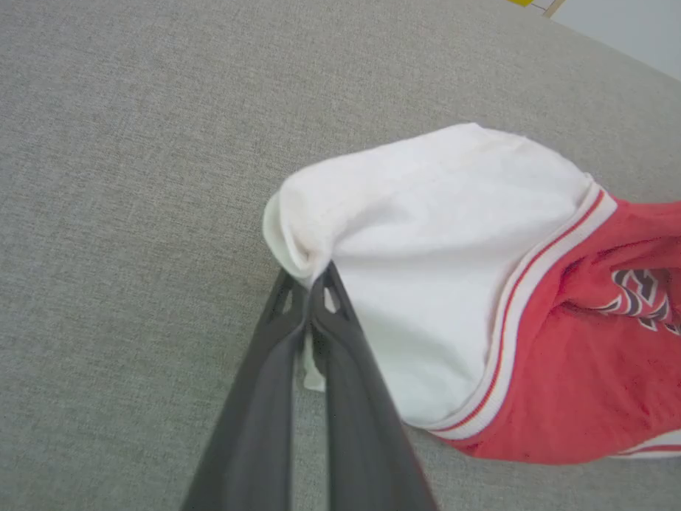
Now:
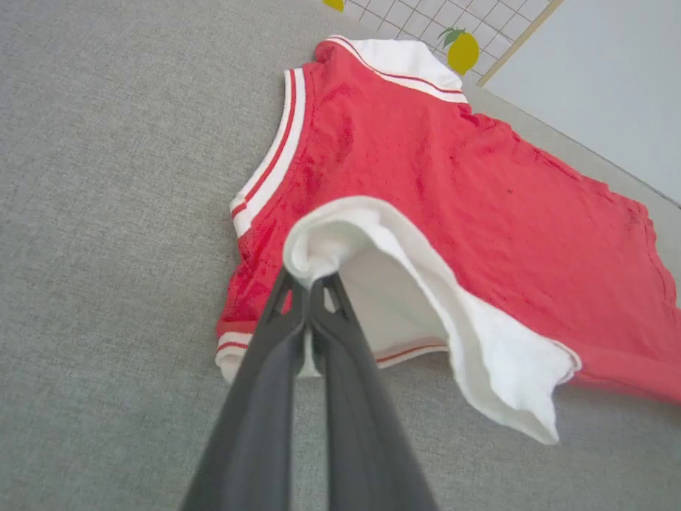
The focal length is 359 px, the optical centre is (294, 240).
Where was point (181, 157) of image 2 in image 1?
[176, 136]
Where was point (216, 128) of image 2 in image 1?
[217, 96]
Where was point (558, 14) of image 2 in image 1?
out of view
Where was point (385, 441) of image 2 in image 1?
on the gripper
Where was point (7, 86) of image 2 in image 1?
out of view
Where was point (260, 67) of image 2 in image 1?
[270, 17]
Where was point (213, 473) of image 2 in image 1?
on the gripper
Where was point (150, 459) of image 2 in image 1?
[152, 497]
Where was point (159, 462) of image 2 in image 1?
[163, 501]
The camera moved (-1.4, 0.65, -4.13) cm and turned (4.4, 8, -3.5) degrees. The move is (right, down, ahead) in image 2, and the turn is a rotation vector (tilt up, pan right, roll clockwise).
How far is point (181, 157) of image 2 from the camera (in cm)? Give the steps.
In image 1: (176, 136)
Lens distortion: small
With the camera's turn undone = (176, 136) rotated by (-4.4, -8, 3.5) degrees = (127, 152)
Shift in x = 127 - 181 = -54 px
Pixels from centre = 127 - 294 = -167 px
Depth = (focal length * move right - pixels from centre * move ahead) / shift = (359 * (-1.4) - (-167) * (-4.13)) / (-54) = (-502.6 - 689.71) / (-54) = -1192.31 / (-54) = 22.1 cm
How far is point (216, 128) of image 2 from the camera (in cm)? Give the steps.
In image 1: (217, 96)
Lens distortion: small
With the camera's turn undone = (217, 96) rotated by (-4.4, -8, 3.5) degrees = (174, 116)
Shift in x = 174 - 216 = -42 px
Pixels from centre = 174 - 294 = -120 px
Depth = (focal length * move right - pixels from centre * move ahead) / shift = (359 * (-1.4) - (-120) * (-4.13)) / (-42) = (-502.6 - 495.6) / (-42) = -998.2 / (-42) = 23.8 cm
